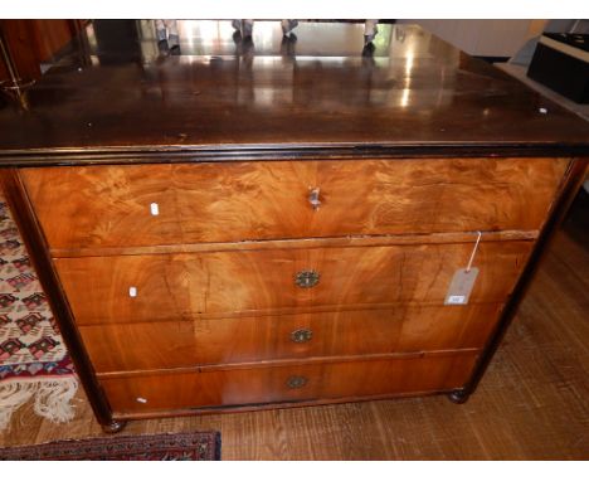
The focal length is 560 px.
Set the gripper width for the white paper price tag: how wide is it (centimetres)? 4.6
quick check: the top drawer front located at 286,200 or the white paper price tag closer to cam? top drawer front
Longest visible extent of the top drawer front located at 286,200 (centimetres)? 92.6
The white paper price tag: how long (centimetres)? 9.6
